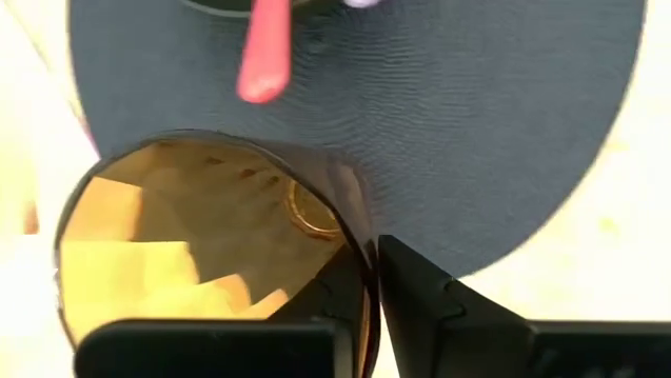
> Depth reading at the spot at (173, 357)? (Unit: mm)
35
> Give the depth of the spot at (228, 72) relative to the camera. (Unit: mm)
242
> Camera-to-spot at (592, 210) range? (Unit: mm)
214
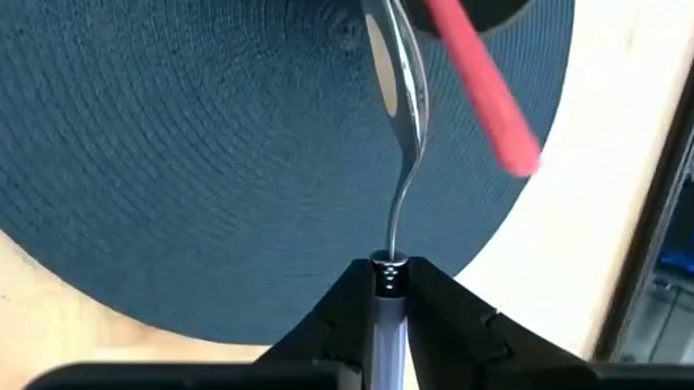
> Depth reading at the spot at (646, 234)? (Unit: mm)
499
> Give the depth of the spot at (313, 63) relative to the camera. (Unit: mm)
230
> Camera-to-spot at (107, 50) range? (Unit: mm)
181
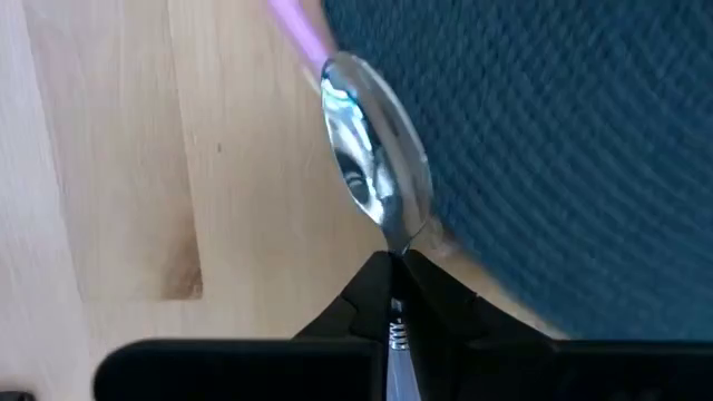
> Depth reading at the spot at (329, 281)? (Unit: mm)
115
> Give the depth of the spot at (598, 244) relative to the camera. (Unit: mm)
99
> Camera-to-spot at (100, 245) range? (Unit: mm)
120
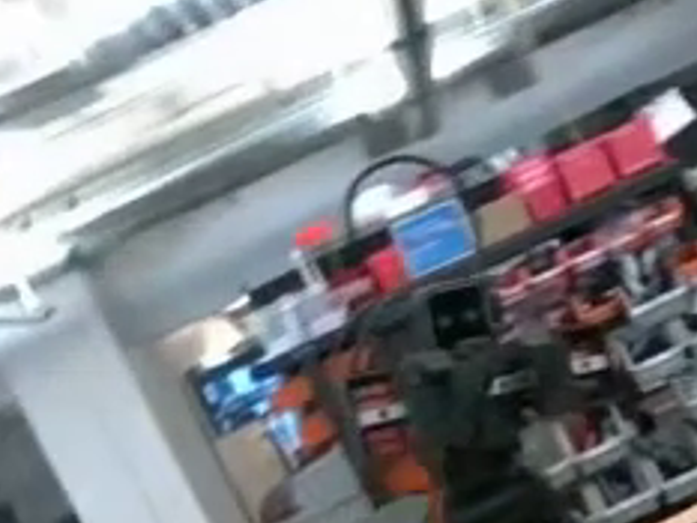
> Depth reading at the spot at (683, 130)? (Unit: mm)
4699
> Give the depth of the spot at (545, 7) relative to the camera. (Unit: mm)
4783
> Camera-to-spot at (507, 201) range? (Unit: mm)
2378
